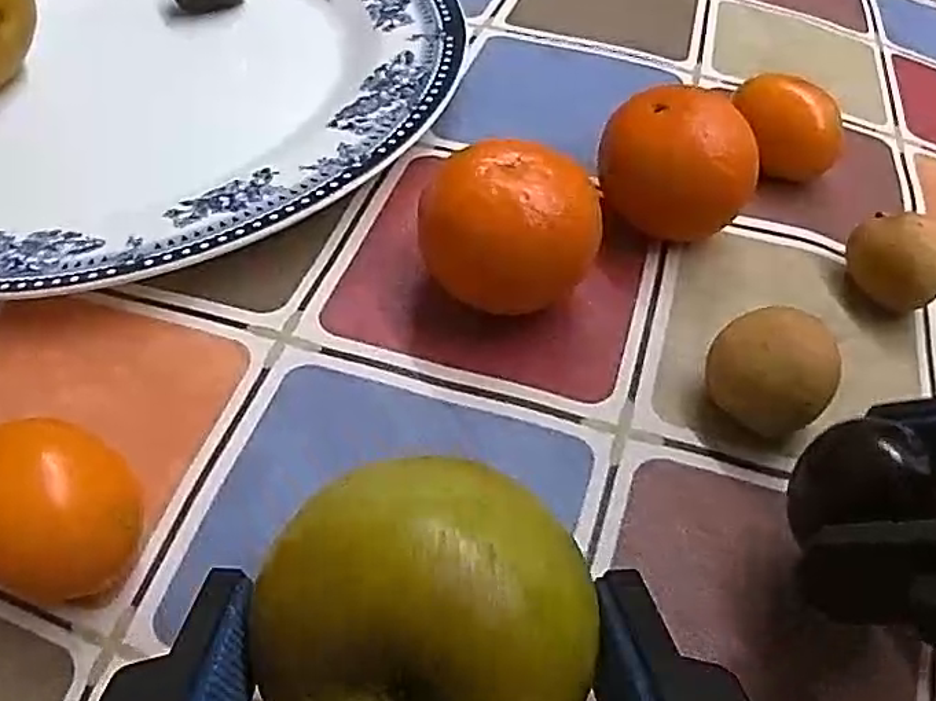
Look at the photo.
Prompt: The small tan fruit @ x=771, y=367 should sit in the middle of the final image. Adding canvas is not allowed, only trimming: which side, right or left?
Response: Left

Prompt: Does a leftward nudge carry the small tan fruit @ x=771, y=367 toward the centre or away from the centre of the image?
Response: Toward the centre

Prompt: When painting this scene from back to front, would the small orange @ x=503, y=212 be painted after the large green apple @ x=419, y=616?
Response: No

